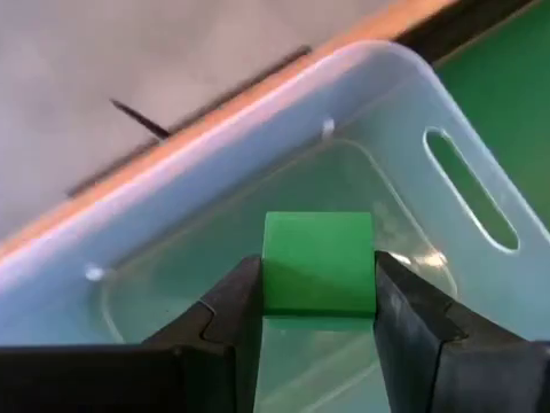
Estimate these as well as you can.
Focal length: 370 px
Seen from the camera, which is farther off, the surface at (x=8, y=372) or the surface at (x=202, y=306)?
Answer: surface at (x=202, y=306)
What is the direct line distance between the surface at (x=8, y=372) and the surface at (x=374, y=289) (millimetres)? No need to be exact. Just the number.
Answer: 75
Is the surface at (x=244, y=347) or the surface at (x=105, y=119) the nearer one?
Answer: surface at (x=244, y=347)
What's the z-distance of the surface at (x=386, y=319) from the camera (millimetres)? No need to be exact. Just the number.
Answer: 84
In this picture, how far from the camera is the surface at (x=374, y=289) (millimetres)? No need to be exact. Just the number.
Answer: 91
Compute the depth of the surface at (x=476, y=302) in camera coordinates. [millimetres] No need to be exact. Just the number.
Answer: 194
